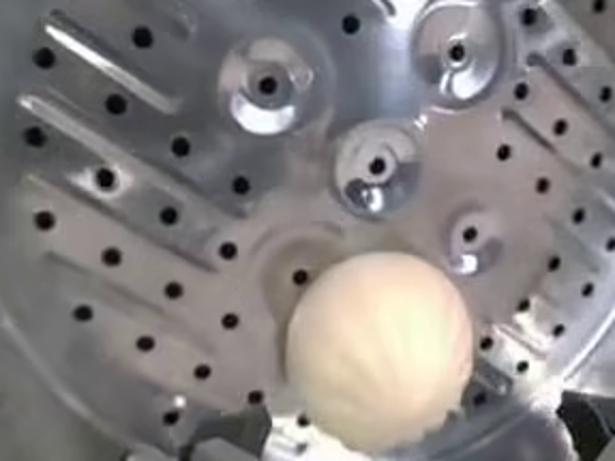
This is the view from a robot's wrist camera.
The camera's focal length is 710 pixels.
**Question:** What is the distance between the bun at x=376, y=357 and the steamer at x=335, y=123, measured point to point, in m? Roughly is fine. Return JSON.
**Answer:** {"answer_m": 0.08}

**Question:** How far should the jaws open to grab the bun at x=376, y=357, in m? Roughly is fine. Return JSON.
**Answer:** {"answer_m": 0.07}

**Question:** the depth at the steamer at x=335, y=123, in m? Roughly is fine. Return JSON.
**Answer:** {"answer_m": 0.25}

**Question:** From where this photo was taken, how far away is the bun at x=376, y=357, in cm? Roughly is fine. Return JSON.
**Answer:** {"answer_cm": 23}

